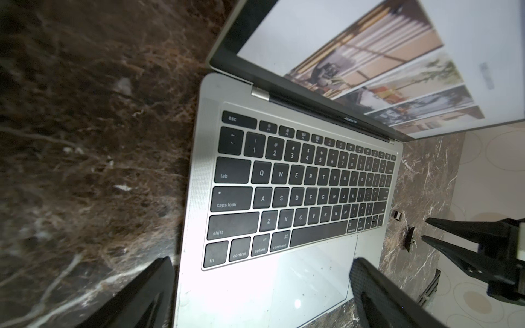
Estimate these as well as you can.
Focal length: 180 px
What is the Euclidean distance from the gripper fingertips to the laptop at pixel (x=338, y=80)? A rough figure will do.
Approx. 11 cm.
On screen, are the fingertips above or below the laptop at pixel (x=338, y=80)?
Below.
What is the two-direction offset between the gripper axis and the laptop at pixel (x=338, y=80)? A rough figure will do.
Right: 5 cm / up: 8 cm.
